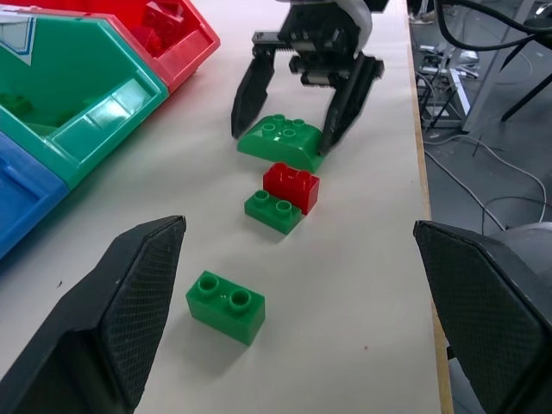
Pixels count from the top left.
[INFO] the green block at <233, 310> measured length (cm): 3.6
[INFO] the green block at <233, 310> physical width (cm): 2.3
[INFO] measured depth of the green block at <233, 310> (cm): 14.5
